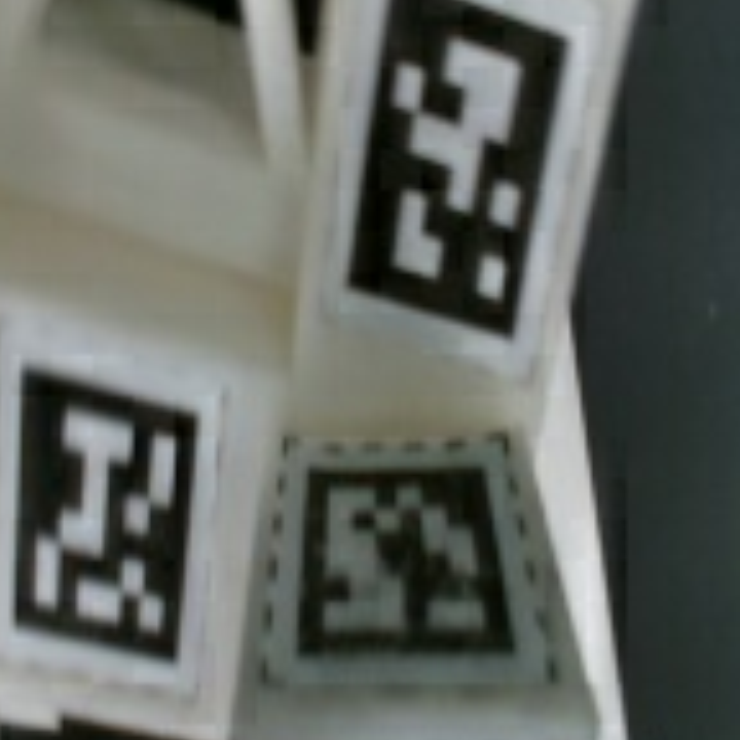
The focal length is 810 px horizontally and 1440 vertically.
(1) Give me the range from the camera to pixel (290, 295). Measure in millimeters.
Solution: 105 mm
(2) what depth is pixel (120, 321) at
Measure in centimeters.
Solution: 9.7 cm
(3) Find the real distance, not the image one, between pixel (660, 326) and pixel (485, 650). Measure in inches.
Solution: 6.0 in
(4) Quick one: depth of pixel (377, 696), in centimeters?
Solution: 6.8 cm
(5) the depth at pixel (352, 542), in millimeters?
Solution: 80 mm
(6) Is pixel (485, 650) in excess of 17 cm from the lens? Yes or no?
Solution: No
